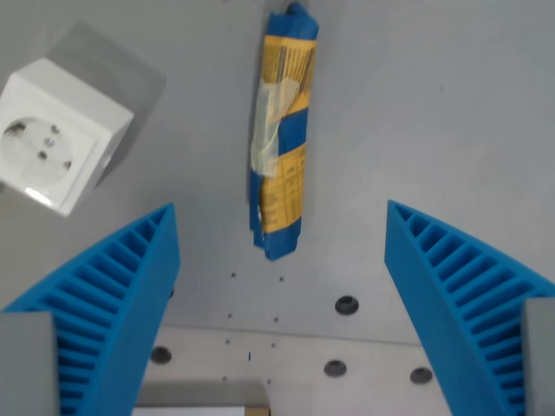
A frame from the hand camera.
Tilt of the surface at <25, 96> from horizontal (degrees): 5 deg
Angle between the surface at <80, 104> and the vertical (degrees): 1 deg
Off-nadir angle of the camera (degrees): 24 deg
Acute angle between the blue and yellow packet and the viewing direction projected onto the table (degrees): 3 deg
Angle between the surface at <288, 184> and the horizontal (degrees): 45 deg
